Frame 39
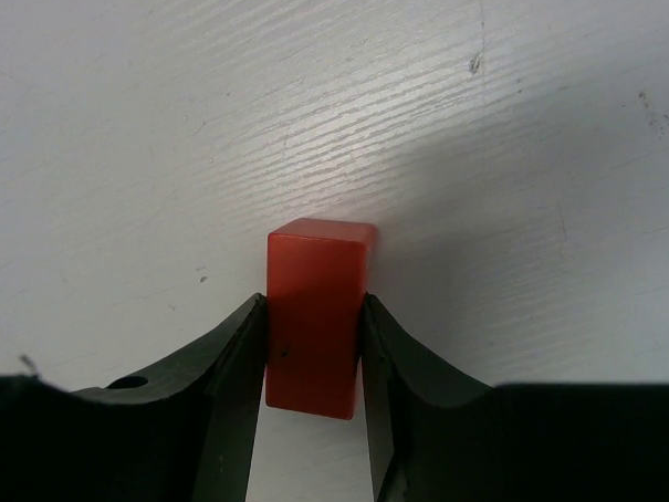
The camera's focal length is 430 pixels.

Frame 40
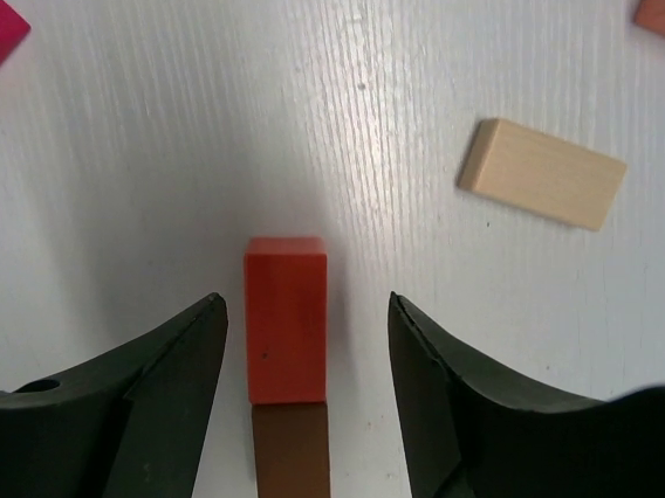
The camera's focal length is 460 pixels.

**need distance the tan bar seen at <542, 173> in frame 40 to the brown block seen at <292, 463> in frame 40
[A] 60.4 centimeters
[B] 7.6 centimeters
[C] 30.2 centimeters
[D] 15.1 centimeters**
[D] 15.1 centimeters

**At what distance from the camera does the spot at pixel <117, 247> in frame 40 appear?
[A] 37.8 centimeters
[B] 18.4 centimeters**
[B] 18.4 centimeters

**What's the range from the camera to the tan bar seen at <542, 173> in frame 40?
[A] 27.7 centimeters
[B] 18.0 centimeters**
[B] 18.0 centimeters

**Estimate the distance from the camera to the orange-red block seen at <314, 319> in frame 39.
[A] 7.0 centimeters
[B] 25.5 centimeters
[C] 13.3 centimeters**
[C] 13.3 centimeters

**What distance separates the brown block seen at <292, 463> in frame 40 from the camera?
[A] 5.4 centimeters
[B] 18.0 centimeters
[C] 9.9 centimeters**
[B] 18.0 centimeters

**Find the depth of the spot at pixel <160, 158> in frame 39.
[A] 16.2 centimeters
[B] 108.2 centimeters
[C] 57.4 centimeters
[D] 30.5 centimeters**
[A] 16.2 centimeters

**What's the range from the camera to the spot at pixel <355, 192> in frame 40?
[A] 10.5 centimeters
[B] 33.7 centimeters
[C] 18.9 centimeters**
[C] 18.9 centimeters

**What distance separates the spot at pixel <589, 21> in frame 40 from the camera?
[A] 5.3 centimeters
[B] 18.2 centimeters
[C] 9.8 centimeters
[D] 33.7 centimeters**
[B] 18.2 centimeters

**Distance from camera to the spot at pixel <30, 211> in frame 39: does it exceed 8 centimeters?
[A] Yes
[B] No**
[A] Yes

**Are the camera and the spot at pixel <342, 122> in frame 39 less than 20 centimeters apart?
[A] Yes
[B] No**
[A] Yes

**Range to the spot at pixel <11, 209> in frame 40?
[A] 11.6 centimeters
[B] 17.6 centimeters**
[B] 17.6 centimeters

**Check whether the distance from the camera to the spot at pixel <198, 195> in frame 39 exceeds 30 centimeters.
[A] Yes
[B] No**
[B] No

